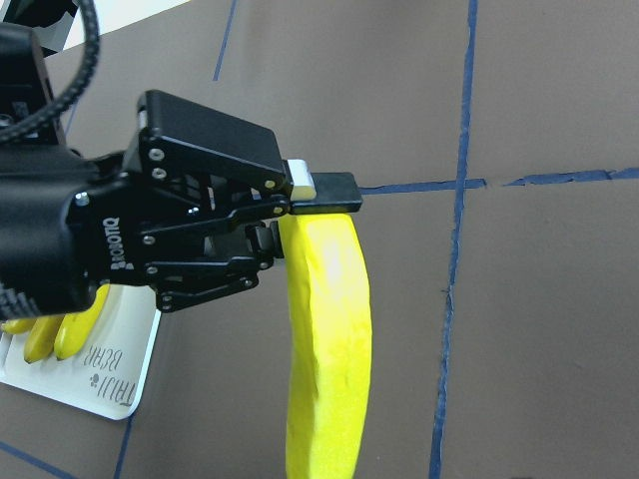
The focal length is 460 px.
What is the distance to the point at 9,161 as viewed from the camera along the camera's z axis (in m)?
0.18

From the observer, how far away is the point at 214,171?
0.614 ft

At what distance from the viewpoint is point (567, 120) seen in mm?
429

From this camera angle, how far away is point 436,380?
41.8 cm

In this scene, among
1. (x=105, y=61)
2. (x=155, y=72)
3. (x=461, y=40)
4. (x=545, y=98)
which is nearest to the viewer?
(x=545, y=98)

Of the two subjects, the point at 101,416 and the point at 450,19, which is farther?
the point at 101,416

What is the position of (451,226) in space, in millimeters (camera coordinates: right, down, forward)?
(129, -12, 456)

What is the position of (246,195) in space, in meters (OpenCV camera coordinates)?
(-0.033, -0.019, 0.206)

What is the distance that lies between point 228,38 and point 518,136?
505 mm

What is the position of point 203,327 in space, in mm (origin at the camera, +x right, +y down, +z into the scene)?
(-148, 114, 583)

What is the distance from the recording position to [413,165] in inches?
19.62

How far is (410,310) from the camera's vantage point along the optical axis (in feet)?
1.48

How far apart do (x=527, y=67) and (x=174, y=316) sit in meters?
0.51

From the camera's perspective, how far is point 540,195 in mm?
422

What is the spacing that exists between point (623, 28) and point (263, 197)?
0.42 metres

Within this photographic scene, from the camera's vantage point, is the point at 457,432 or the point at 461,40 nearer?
the point at 457,432

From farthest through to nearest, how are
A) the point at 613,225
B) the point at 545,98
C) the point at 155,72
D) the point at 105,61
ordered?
the point at 105,61 → the point at 155,72 → the point at 545,98 → the point at 613,225

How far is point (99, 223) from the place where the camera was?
190 millimetres

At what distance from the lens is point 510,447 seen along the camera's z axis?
0.37m

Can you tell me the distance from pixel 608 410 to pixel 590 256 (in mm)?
121

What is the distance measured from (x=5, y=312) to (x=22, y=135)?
7.3 centimetres

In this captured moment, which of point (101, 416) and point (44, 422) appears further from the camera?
point (44, 422)

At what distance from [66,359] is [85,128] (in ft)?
1.48
